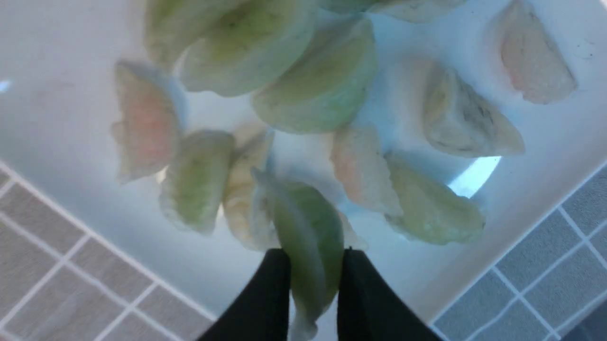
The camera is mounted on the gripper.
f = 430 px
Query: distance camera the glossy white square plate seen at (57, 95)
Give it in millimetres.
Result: Around 170 millimetres.
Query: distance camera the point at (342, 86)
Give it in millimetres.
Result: Around 156 millimetres.
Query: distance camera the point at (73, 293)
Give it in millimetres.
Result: Around 199 millimetres.
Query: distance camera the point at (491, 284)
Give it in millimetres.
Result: Around 246 millimetres.
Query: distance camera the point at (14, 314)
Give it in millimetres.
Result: Around 197 millimetres.
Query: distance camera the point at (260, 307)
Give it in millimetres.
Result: Around 86 millimetres.
